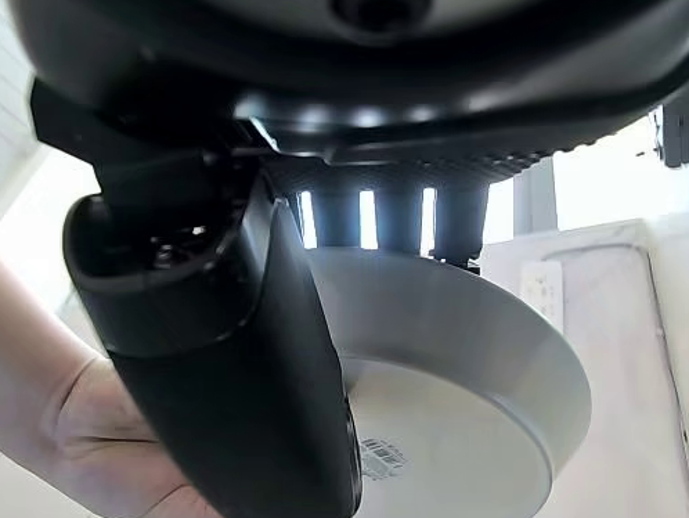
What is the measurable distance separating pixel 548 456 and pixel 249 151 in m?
0.116

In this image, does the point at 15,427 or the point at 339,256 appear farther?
the point at 15,427

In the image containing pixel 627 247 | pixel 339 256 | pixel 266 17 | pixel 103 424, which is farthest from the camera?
pixel 627 247

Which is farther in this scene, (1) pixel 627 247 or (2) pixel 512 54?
(1) pixel 627 247

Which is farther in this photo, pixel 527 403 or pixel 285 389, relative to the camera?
pixel 527 403

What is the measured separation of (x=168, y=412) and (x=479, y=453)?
0.091 meters

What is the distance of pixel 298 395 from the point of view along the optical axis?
0.066 metres

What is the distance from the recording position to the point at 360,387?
102 mm

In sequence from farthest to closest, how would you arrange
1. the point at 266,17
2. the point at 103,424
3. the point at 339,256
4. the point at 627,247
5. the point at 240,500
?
the point at 627,247
the point at 103,424
the point at 339,256
the point at 240,500
the point at 266,17

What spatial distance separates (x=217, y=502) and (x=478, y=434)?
6.9cm

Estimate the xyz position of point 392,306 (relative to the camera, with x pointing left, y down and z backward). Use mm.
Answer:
(-11, 12, -98)

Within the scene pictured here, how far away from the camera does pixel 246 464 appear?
0.227ft

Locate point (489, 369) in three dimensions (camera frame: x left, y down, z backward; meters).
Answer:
(-0.035, 0.026, -0.096)

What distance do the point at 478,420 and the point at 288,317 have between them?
69 mm

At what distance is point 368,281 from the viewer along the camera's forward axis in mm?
99

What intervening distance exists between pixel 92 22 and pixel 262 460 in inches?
2.50

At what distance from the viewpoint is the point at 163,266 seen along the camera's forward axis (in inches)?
2.11

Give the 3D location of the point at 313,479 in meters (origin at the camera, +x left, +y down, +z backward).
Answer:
(0.006, 0.040, -0.073)

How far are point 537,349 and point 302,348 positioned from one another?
68mm

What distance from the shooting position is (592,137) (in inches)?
2.22

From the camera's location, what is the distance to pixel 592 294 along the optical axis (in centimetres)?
71.9

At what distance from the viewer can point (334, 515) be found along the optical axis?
81mm

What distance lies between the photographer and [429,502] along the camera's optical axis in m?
0.136
